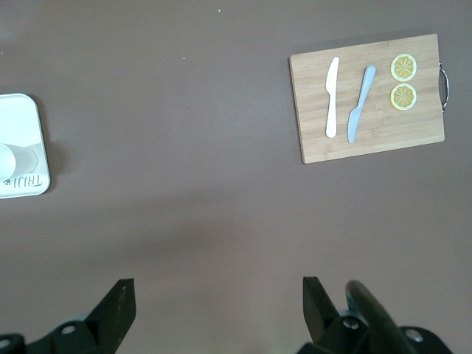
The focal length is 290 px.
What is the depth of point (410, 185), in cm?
67.4
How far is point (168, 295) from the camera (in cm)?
67.4
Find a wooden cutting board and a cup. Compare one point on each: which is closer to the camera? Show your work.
Wooden cutting board: at (386, 128), depth ≈ 64.8 cm
Cup: at (18, 160), depth ≈ 56.6 cm
Compare the depths: 56.6 < 64.8
Closer: cup
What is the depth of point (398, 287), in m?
0.698
